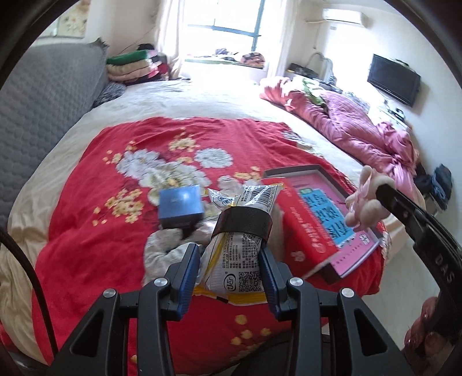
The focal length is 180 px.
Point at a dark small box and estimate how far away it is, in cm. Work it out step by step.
Pixel: (180, 205)
Edge pixels: (158, 211), (202, 205)
Span in the image = sqrt((202 - 158)^2 + (211 - 205)^2) = 44 px
Physical span: about 7.4 cm
Distance from the camera = focal length * physical span / span in the image = 180 * 7.4 / 44 = 30.3 cm
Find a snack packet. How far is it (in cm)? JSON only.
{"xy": [228, 276], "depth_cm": 10.2}
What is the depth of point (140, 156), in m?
0.469
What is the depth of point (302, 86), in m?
0.989
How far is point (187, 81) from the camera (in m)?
1.398
